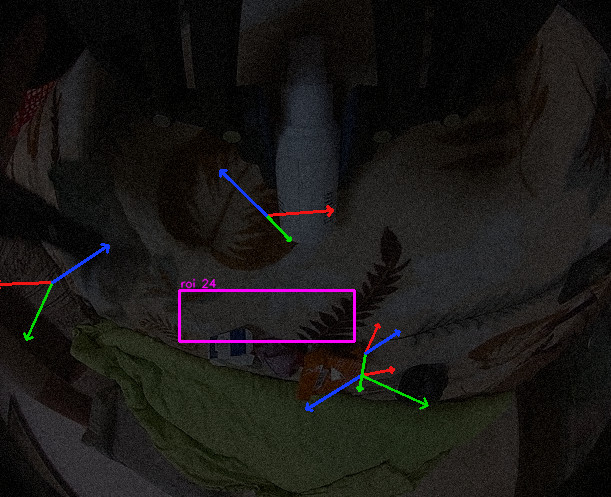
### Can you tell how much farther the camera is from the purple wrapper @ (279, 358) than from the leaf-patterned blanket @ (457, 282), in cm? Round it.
10 centimetres.

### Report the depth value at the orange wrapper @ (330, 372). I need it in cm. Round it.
21 centimetres.

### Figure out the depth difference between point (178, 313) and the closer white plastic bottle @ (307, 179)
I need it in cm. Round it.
20 centimetres.

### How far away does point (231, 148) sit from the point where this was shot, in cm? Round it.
12 centimetres.

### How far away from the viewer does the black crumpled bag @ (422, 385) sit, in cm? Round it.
25 centimetres.

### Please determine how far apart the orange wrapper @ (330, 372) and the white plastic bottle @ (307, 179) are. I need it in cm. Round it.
20 centimetres.

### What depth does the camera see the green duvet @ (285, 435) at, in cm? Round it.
39 centimetres.

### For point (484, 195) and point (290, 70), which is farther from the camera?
Point (484, 195).

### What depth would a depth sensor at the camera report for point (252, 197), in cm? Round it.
14 centimetres.

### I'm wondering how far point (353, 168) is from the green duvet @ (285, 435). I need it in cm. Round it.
55 centimetres.

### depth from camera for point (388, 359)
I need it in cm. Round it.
24 centimetres.

